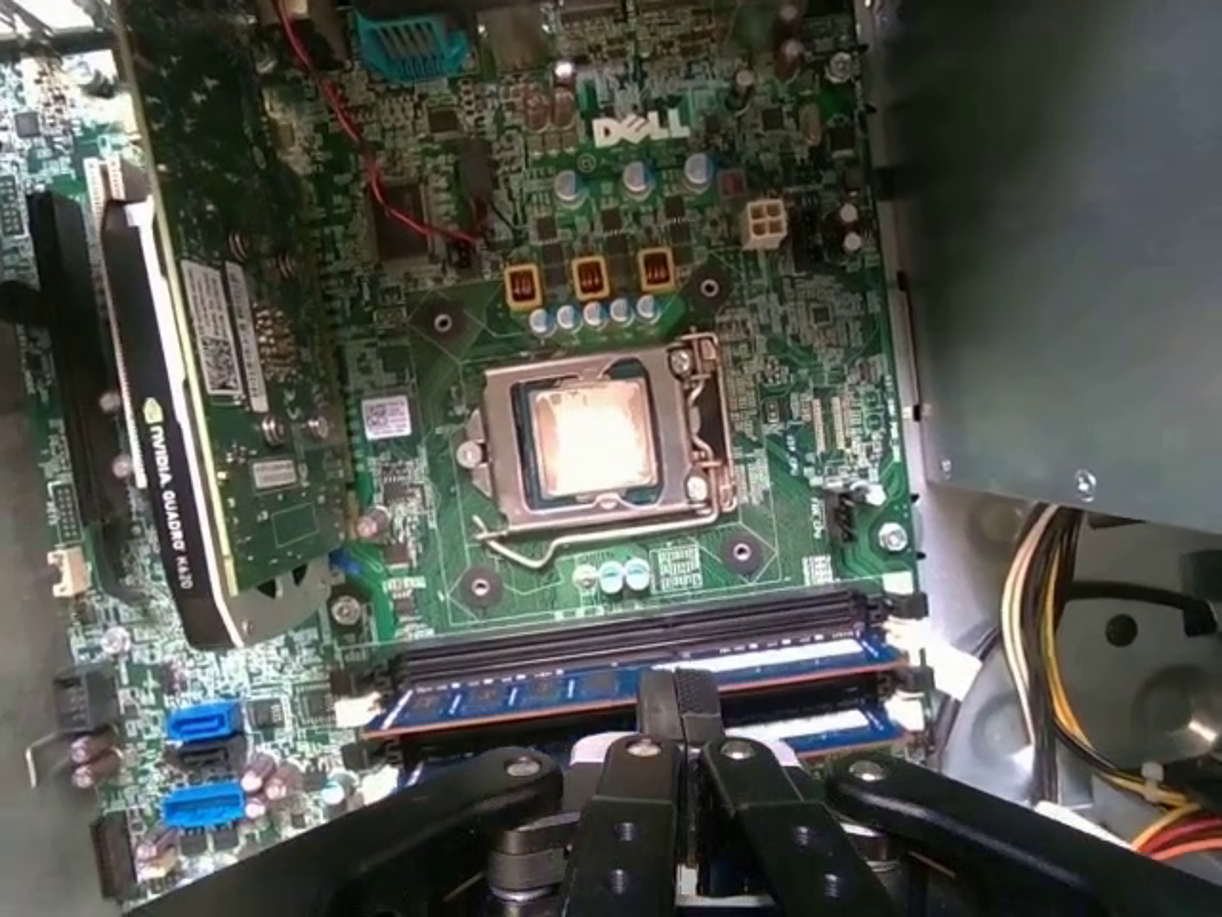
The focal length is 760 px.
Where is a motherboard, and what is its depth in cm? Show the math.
Position in the image: (524, 295)
Opposite edges: (41, 463), (892, 356)
Apparent size = √((892 - 41)² + (463 - 356)²) = 858 px
Real size ≈ 24.3 cm
Distance from the camera = focal length · real size / apparent size = 760 · 24.3 / 858 = 21.5 cm
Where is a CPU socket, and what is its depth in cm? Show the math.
Position in the image: (600, 444)
Opposite edges: (472, 476), (727, 431)
Apparent size = √((727 - 472)² + (476 - 431)²) = 259 px
Real size ≈ 7.3 cm
Distance from the camera = focal length · real size / apparent size = 760 · 7.3 / 259 = 21.4 cm
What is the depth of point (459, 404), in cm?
21.2
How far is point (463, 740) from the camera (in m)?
0.194
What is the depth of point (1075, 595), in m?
0.226
